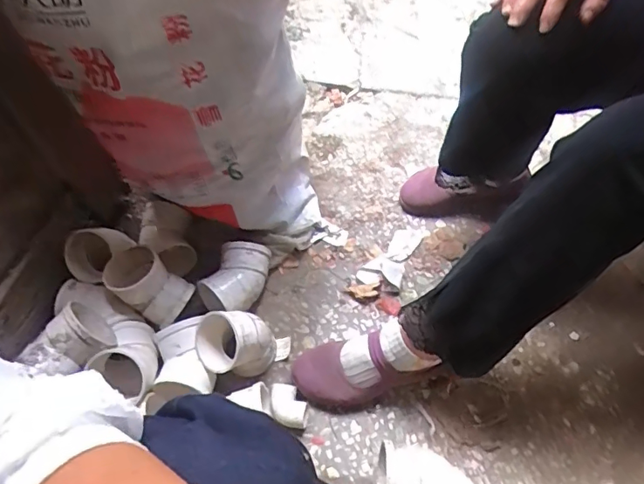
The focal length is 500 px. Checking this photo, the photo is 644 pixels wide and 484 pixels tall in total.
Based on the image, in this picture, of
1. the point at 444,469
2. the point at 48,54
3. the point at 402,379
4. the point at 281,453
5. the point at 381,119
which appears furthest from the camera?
the point at 381,119

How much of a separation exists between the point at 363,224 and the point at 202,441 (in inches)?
26.70

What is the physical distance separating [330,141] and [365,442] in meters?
0.596

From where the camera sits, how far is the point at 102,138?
2.109ft

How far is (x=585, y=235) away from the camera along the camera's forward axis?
1.512 ft

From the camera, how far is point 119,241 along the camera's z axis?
76.1cm

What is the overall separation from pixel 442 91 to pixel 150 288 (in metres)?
0.775

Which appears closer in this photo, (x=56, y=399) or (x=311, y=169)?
(x=56, y=399)

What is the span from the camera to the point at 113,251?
75.0cm

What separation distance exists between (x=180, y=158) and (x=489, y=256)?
41.2 cm

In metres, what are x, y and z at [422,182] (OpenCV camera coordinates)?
(0.183, -0.109, 0.907)

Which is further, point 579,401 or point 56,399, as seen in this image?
point 579,401

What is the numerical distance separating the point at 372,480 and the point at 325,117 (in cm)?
71.6

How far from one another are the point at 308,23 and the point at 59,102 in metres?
0.821

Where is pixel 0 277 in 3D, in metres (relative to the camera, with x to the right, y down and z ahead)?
(-0.423, 0.047, 0.657)

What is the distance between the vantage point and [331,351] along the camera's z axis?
28.02 inches

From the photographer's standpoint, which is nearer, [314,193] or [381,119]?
[314,193]

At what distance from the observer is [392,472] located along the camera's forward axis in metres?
0.593

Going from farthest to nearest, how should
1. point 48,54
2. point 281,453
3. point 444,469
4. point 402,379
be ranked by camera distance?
1. point 402,379
2. point 444,469
3. point 48,54
4. point 281,453

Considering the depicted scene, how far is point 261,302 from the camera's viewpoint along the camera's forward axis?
32.65 inches

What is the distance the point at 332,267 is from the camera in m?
0.853

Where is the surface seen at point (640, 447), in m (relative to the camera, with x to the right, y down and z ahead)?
(0.424, 0.273, 0.663)

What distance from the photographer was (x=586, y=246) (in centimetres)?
46.7
